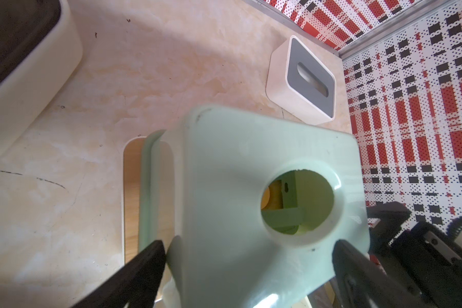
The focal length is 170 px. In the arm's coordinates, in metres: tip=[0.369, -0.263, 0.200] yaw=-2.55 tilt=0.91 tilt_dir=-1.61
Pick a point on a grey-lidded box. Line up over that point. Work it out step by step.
Grey-lidded box: at (309, 77)
Spot straight below the gripper: (169, 216)
Gap right in the image ≈ 0.254 m
Gap up in the image ≈ 0.265 m
Image right, in the arm's axes = (cos(yaw), sin(yaw)) = (cos(-2.55), sin(-2.55)) = (-0.830, -0.558)
Image up, in the arm's axes = (-sin(yaw), cos(yaw)) = (0.558, -0.830)
Move = gap right × image right + gap up × image up = 0.254 × (-0.830, -0.558) + 0.265 × (0.558, -0.830) = (-0.063, -0.362) m
Goal = tip + move = (0.369, -0.263) + (-0.063, -0.362) = (0.306, -0.625) m
Distance to move = √((-0.063)² + (-0.362)²) = 0.367 m
Lined up before moving (within 0.02 m)? 0.367 ≥ 0.02, so no
